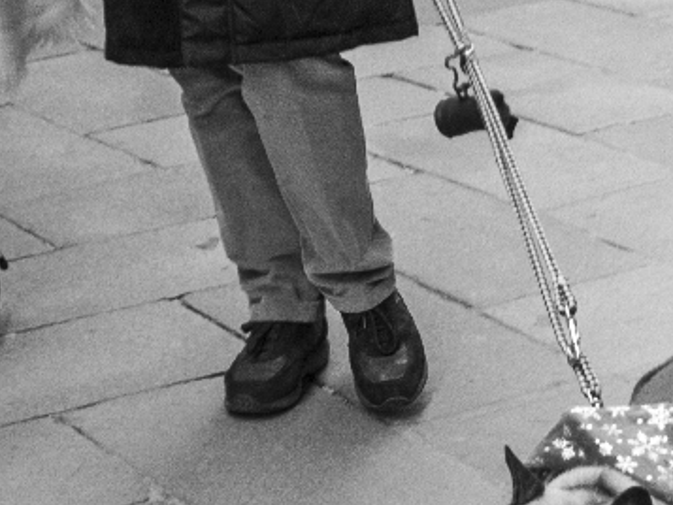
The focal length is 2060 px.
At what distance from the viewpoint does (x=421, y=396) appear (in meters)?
3.52

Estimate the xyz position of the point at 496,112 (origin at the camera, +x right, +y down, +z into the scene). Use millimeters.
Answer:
(220, -194, 2876)

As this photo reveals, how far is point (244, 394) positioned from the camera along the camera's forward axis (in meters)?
3.47

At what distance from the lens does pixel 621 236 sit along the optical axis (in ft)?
13.7

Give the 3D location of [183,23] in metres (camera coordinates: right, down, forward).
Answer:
(-0.23, -0.35, 3.17)

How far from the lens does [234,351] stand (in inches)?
148

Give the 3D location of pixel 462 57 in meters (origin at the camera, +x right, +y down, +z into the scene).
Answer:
(0.17, -0.26, 2.80)

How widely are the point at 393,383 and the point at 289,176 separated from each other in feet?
1.34

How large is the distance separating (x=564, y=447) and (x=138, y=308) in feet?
5.77

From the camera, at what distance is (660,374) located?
2637 millimetres

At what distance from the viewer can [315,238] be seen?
10.9 feet

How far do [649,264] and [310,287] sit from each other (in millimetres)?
823

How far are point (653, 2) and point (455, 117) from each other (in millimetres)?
2998

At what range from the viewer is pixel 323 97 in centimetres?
321

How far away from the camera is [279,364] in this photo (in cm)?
348

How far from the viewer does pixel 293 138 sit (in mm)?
3228
